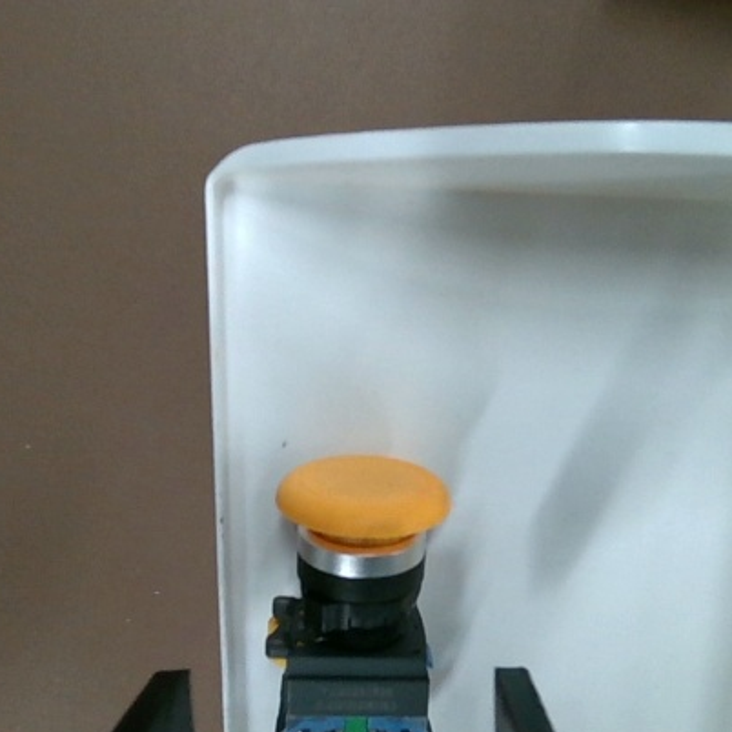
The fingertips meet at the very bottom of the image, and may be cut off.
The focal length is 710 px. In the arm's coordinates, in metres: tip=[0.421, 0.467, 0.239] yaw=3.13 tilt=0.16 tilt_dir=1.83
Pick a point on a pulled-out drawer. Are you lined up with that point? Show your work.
Pulled-out drawer: at (674, 363)
Going straight down, the gripper lands at: (343, 643)
Error right in the picture: about 0.094 m
Error up in the picture: about 0.069 m
Picture right, in the arm's axes = (cos(yaw), sin(yaw)) = (cos(3.13), sin(3.13)) = (-1.000, 0.012)
Picture up, in the arm's axes = (-sin(yaw), cos(yaw)) = (-0.012, -1.000)
Move = error right * picture right + error up * picture up = 0.094 * (-1.000, 0.012) + 0.069 * (-0.012, -1.000) = (-0.095, -0.068) m
Target = tip + move = (0.421, 0.467) + (-0.095, -0.068) = (0.326, 0.399) m
Length of the move = sqrt((-0.095)^2 + (-0.068)^2) = 0.117 m
Lined up (within 0.02 m)? 0.117 >= 0.02, so no
